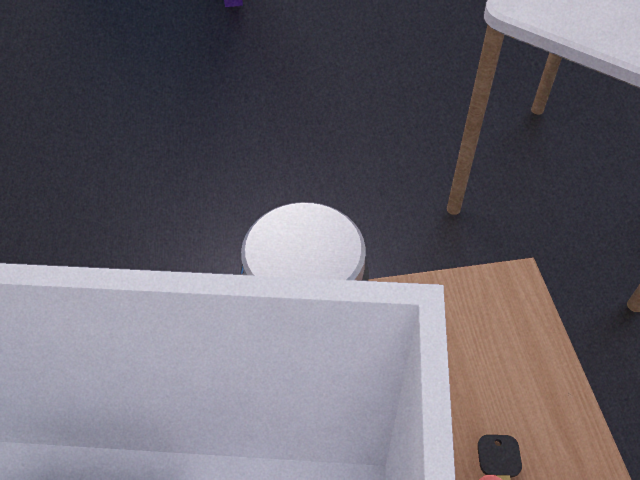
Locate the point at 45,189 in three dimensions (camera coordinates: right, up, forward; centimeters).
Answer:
(-58.2, 10.7, 136.3)

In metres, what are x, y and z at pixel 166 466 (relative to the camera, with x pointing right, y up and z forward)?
(-0.085, -0.125, 0.355)

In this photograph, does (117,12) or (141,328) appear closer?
(141,328)

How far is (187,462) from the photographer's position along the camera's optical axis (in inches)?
14.04

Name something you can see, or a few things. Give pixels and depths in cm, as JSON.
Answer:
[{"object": "key", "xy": [499, 456], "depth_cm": 35.6}]

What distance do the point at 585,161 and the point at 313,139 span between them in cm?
59.6

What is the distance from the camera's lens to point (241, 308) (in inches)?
9.13

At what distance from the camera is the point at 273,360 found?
0.862 feet

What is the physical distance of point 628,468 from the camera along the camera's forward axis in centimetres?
99.2

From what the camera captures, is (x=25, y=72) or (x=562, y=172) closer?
(x=562, y=172)

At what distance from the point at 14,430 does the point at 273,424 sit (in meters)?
0.147

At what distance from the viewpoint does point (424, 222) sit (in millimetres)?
1296

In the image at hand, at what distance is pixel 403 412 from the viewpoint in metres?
0.262

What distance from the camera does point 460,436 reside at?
36.7cm

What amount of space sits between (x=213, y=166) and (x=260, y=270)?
1.148m

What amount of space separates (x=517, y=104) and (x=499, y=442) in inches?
50.34

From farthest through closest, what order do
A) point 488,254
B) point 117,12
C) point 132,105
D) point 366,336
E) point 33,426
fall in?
1. point 117,12
2. point 132,105
3. point 488,254
4. point 33,426
5. point 366,336

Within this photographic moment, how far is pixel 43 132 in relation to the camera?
57.91 inches
